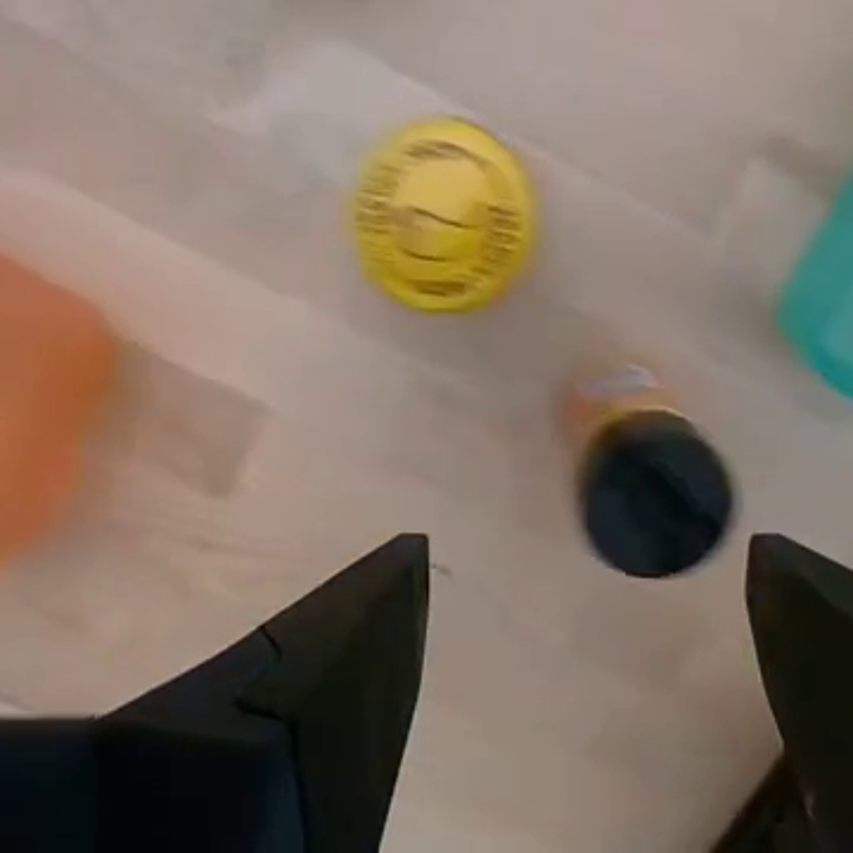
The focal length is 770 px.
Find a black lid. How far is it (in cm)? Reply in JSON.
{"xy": [657, 494], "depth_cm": 21.0}
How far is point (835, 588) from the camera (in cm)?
8.4
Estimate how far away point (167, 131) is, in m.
0.285
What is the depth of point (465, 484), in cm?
32.7
